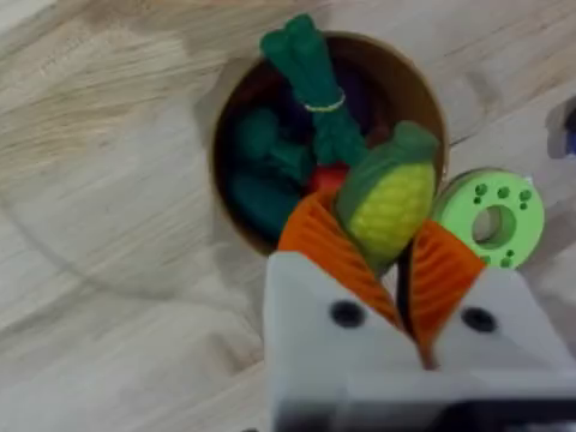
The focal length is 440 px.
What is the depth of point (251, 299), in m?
0.366
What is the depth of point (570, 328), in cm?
39.6
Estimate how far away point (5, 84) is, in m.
0.328
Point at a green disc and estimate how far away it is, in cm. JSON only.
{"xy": [495, 192], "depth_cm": 36.6}
